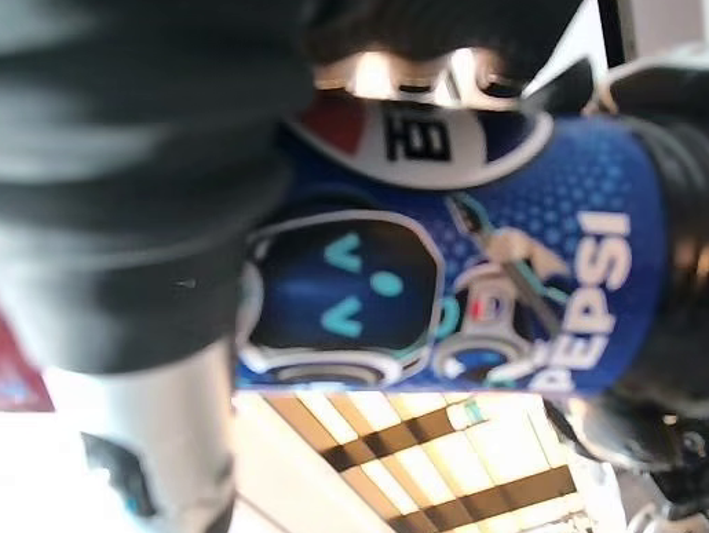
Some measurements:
What's the range from the camera to the spot at pixel <497, 76>, in centimetres?
Answer:
~9.5 cm.
What's the range from the camera to the spot at pixel <439, 390>, in centimetres?
Answer:
~8.9 cm.
What's the range from the camera to the spot at pixel <691, 68>, in centimetres?
Answer:
~8.3 cm.
